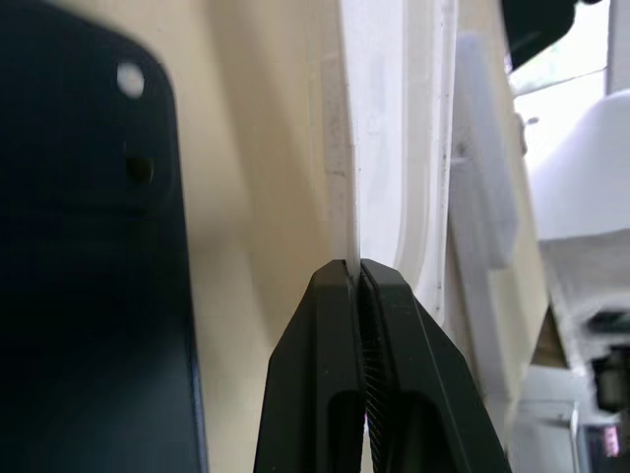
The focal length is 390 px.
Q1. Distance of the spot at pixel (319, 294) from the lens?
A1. 7.4 centimetres

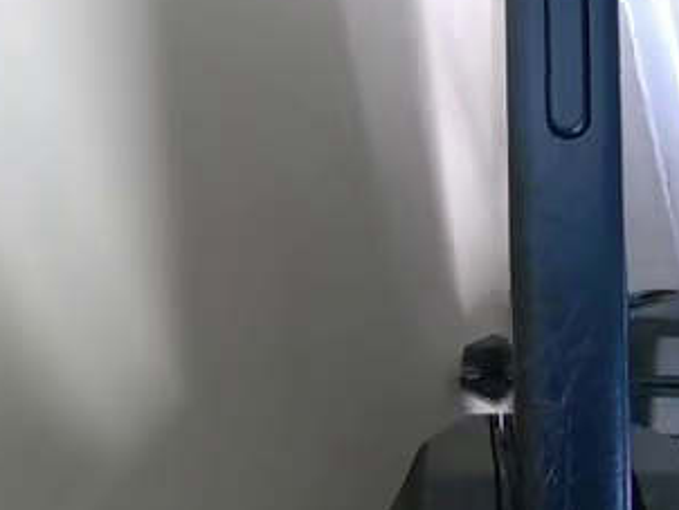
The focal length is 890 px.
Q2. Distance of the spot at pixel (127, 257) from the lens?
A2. 9.9 centimetres

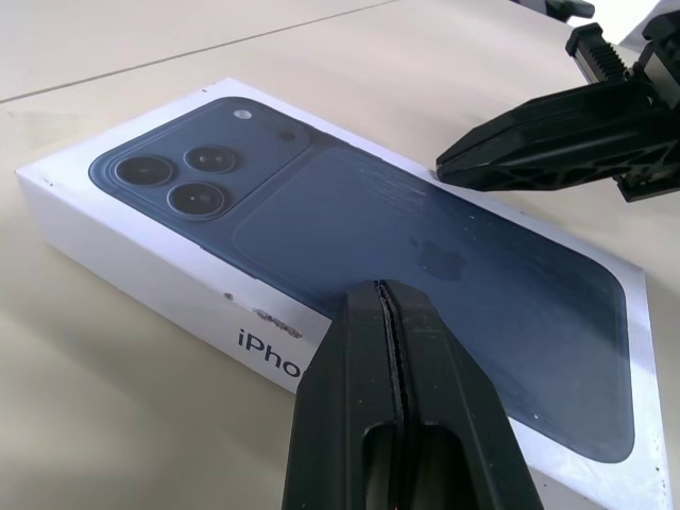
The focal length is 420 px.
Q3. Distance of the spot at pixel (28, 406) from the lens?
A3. 10.5 centimetres

